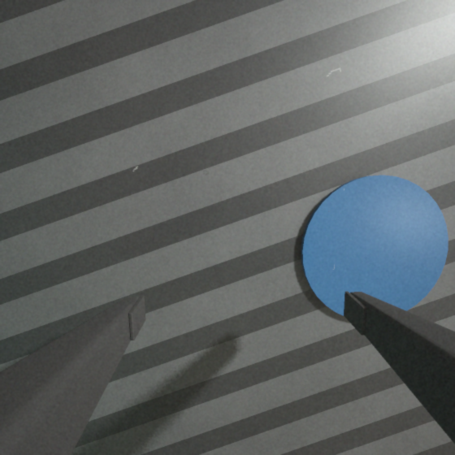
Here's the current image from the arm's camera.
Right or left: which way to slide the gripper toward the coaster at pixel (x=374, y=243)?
Right, that's it.
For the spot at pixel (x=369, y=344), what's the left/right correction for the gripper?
90 mm to the right to line up with the spot at pixel (x=369, y=344).
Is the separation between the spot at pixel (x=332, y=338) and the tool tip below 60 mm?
no
